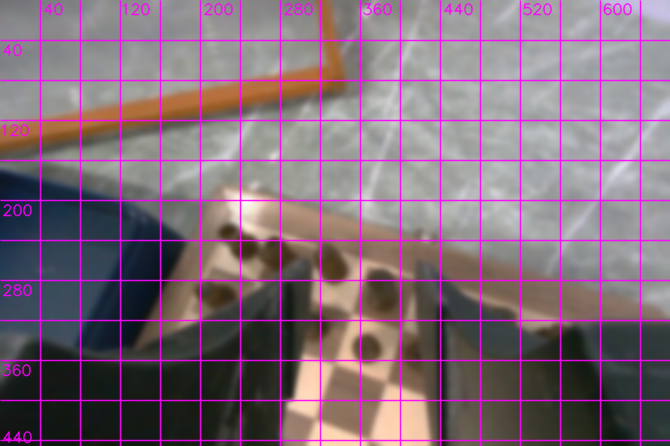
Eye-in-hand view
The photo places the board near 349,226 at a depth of 25.5 centimetres.
